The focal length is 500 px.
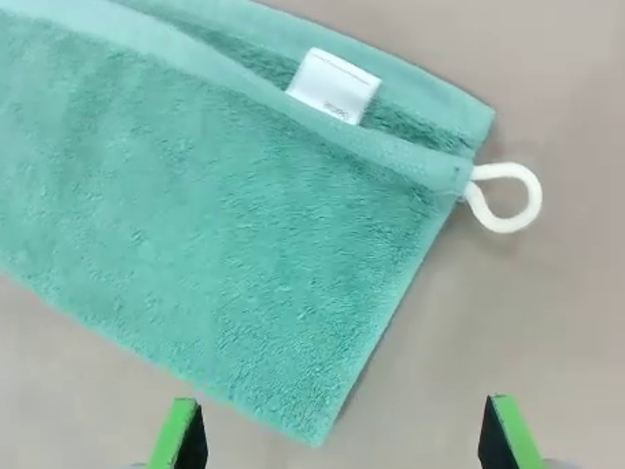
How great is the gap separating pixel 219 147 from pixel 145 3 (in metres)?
0.083

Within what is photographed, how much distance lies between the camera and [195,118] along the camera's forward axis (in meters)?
0.219

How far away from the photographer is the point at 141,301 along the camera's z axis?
245 millimetres

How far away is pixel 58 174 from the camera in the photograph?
24.3cm

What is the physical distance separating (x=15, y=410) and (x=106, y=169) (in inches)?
7.77

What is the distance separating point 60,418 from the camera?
0.283 meters

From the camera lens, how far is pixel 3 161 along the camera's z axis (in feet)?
0.825

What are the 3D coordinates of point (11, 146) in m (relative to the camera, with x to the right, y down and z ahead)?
(-0.172, -0.054, 0.248)

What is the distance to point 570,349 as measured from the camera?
20.0cm

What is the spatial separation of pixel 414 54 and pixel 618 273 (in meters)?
0.129

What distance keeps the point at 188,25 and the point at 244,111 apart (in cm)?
5.1

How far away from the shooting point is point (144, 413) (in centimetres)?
26.2

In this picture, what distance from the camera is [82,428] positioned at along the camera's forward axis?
0.279 meters

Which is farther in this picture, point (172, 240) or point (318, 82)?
point (172, 240)

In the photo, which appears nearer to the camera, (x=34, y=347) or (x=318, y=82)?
(x=318, y=82)

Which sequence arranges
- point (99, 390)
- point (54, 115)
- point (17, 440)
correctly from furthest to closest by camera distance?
point (17, 440) → point (99, 390) → point (54, 115)

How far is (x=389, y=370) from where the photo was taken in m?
0.222

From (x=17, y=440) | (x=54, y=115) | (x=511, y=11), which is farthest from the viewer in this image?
(x=17, y=440)

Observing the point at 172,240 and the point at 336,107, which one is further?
the point at 172,240

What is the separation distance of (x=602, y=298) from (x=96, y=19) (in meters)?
0.275

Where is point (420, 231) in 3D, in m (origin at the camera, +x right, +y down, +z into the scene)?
(0.045, -0.002, 0.205)

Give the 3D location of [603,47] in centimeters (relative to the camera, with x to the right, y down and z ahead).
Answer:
(12.0, -8.1, 17.3)

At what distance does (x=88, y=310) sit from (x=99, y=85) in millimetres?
121
